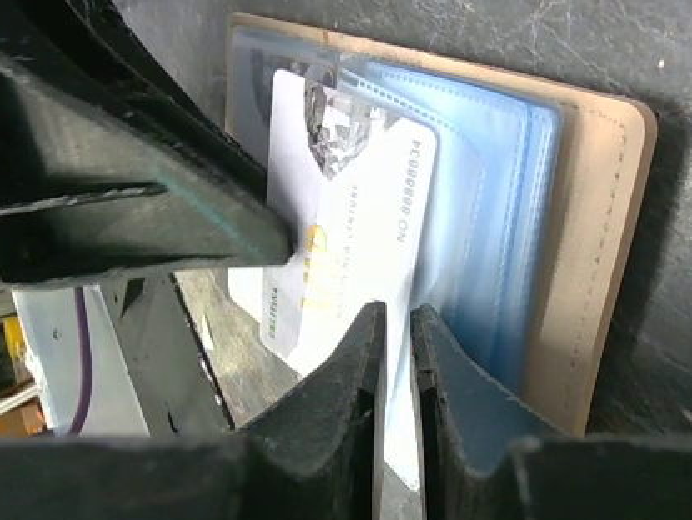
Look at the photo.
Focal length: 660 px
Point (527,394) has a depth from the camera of 13 cm.
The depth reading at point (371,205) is 16 cm.
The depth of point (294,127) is 17 cm.
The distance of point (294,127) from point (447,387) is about 10 cm.
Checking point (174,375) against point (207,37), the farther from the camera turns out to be point (174,375).
